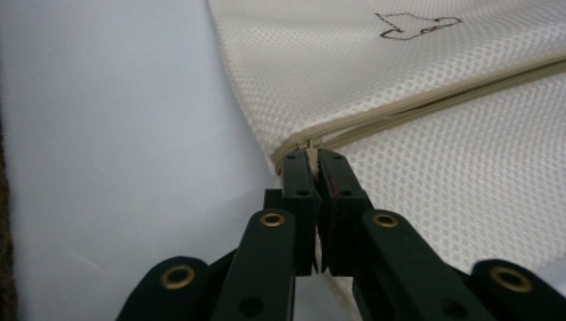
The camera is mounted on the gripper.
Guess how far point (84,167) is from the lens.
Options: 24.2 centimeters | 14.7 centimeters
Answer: 14.7 centimeters
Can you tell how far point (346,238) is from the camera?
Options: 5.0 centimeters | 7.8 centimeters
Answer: 7.8 centimeters
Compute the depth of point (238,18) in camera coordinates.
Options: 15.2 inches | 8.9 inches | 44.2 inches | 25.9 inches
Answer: 8.9 inches
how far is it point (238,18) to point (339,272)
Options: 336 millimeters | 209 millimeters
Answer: 209 millimeters
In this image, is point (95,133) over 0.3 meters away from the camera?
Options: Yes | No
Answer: No
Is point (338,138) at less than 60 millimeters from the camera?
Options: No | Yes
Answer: No
